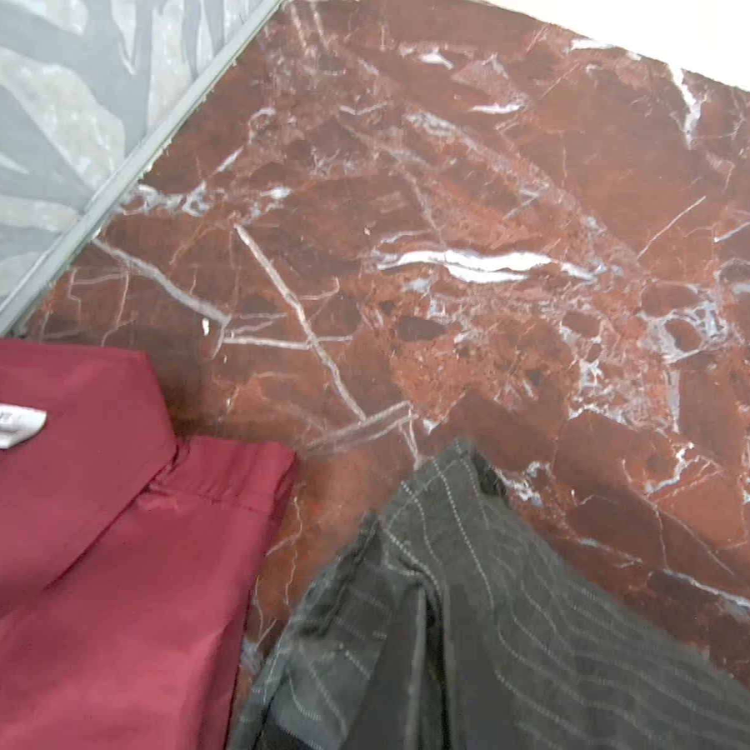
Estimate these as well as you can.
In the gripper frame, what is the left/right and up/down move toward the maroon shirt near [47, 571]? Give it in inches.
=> 6.2 inches left, 2.3 inches down
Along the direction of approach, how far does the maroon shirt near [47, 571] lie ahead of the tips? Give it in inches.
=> About 2.4 inches
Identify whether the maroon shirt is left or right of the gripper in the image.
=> Left
